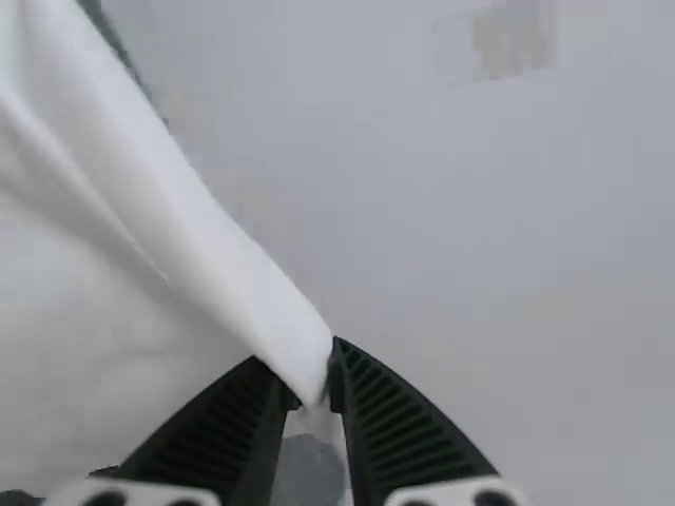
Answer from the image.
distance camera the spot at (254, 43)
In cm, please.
39.7 cm
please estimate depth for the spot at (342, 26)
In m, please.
0.381 m
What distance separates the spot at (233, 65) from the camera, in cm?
40.3 cm
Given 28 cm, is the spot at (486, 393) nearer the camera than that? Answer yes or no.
no
